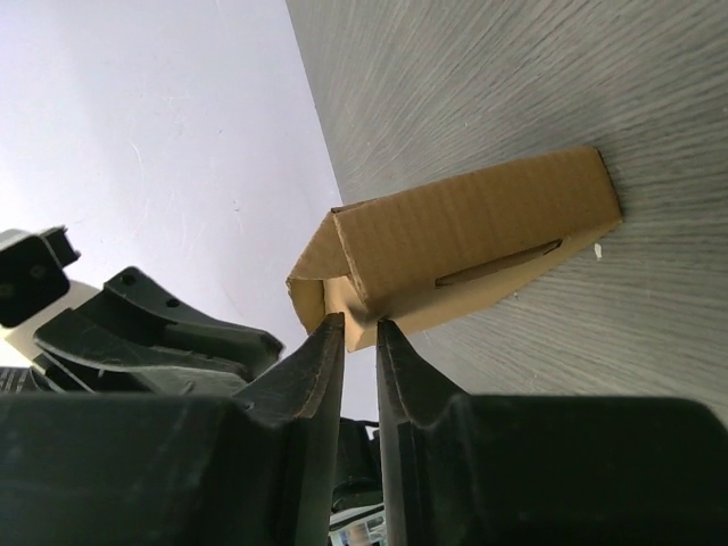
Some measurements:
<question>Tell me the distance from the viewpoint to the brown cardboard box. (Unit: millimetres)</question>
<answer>Around 114 mm.</answer>
